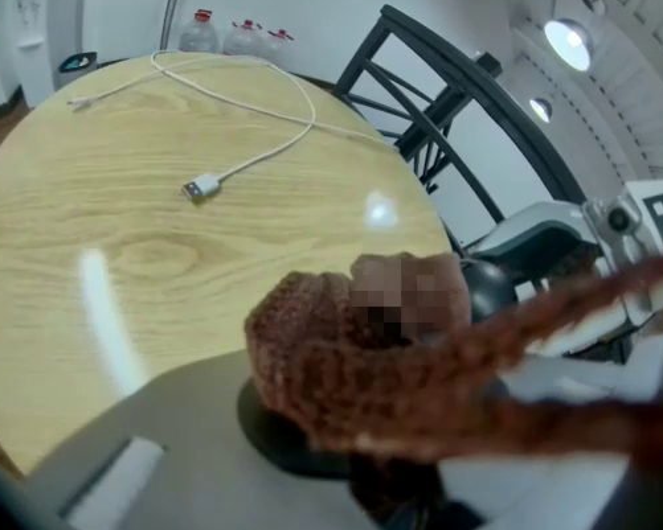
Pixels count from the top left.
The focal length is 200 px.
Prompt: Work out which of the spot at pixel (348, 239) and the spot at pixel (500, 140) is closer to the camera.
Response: The closer one is the spot at pixel (348, 239).

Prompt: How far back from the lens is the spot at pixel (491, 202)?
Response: It's roughly 0.416 meters from the lens.

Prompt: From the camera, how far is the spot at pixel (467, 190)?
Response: The camera is 2.871 meters from the spot at pixel (467, 190).

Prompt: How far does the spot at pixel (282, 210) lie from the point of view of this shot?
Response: 0.164 meters, roughly.

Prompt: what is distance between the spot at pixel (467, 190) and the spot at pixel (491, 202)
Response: Around 3.347 meters.

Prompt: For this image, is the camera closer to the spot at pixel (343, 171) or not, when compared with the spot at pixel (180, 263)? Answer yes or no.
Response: no

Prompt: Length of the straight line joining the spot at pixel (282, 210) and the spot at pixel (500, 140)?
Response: I'd say 3.998 meters.

